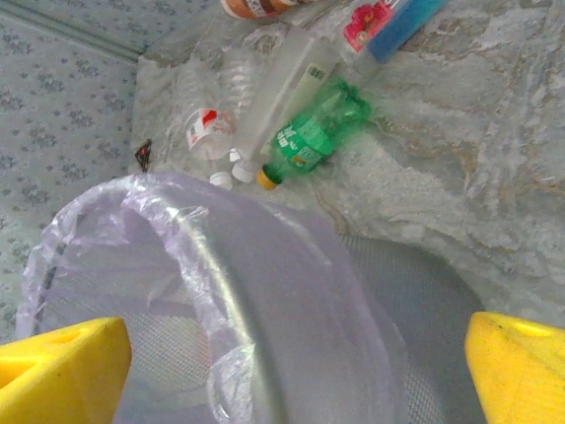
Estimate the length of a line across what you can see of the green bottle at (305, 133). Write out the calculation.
Physical size ≈ 5.9 cm
Edges: (291, 119), (328, 156)
Size in the image = sqrt((328 - 291)^2 + (156 - 119)^2) = 52 px
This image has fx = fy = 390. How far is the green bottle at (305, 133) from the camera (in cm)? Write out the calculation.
Depth = focal length * physical size / size in the image = 390 * 5.9 / 52 = 44.2 cm
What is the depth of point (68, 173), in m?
0.795
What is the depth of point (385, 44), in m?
0.408
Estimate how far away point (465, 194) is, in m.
0.352
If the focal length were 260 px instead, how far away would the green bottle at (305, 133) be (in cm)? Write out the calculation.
Depth = focal length * physical size / size in the image = 260 * 5.9 / 52 = 29.5 cm
